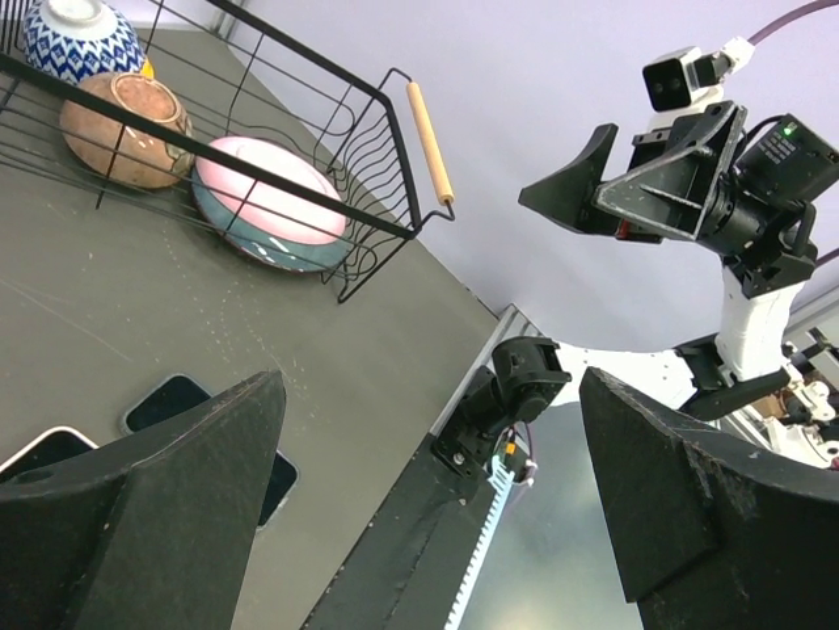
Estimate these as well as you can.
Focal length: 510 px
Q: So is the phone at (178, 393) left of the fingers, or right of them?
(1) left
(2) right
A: (1) left
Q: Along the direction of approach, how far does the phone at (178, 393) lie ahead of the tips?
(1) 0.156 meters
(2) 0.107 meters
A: (1) 0.156 meters
